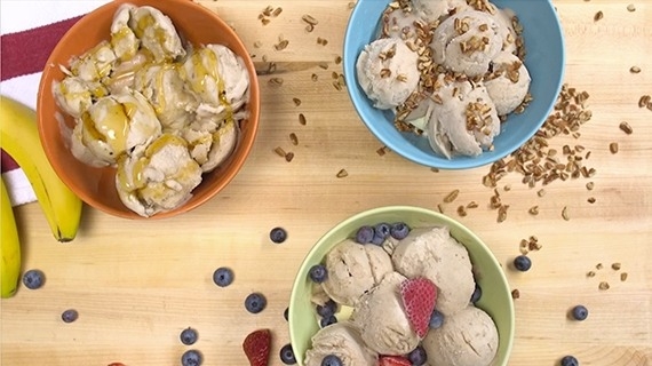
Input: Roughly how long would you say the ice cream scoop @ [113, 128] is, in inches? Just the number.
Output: 2.4
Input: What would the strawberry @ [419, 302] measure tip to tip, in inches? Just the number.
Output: 1.5
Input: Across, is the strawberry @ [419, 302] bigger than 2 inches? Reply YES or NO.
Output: NO
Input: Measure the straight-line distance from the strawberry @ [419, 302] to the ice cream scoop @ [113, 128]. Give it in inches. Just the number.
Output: 9.1
